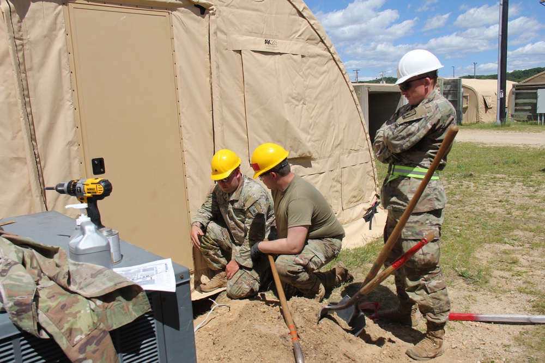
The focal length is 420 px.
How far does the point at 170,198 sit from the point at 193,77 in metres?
1.13

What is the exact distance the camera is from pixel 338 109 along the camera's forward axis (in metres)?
5.20

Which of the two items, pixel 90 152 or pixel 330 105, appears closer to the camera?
pixel 90 152

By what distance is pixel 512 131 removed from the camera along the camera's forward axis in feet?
57.4

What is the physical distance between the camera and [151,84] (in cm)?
363

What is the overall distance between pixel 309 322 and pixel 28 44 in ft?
9.47

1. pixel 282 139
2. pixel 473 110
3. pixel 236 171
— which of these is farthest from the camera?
pixel 473 110

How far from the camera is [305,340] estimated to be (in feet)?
9.58

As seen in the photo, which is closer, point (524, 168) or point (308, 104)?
point (308, 104)

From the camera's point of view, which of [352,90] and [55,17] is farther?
[352,90]

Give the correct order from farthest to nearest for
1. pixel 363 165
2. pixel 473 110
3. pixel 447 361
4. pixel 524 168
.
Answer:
pixel 473 110 → pixel 524 168 → pixel 363 165 → pixel 447 361

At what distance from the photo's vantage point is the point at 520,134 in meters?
16.1

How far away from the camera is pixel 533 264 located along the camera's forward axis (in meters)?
4.32

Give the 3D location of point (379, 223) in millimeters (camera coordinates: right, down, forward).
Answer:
(1429, 560, 5648)

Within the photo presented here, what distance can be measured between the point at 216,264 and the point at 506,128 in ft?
61.6

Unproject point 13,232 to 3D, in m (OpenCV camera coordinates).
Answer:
(-1.44, 0.29, 2.36)

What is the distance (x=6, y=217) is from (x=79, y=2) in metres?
1.70

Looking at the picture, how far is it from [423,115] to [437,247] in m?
0.86

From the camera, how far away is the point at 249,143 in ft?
14.0

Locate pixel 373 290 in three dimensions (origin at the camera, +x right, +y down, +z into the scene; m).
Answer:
(0.95, 1.03, 3.99)

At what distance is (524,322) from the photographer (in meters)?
3.23

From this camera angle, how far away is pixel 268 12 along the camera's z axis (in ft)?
14.2

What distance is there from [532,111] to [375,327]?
21.3 metres
